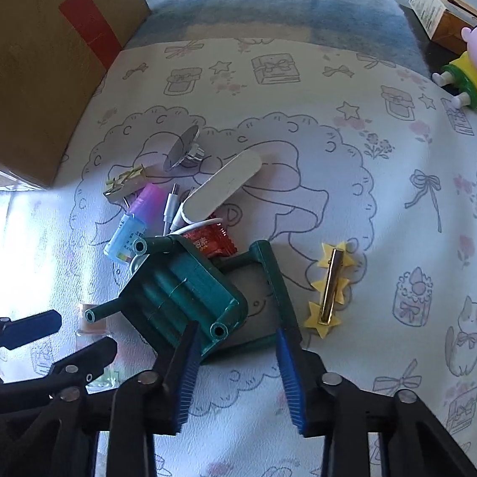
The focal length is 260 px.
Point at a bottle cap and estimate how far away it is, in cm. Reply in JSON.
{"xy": [147, 206], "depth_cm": 16.0}
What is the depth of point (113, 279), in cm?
17.1
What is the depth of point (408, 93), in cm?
15.6
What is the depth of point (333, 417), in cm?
6.2
